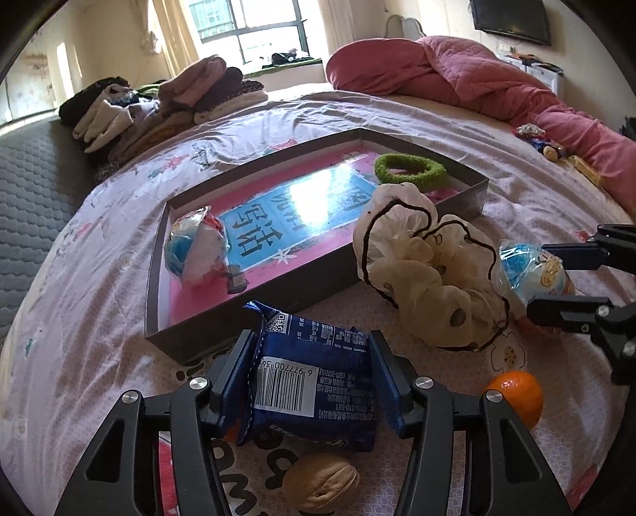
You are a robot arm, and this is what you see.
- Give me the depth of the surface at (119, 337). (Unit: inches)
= 6.5
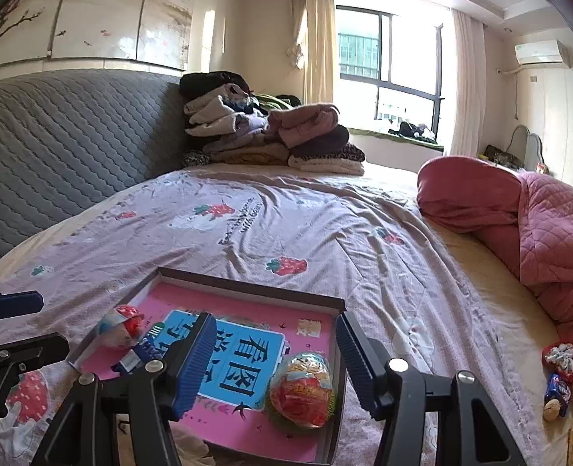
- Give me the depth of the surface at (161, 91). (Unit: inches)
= 42.1
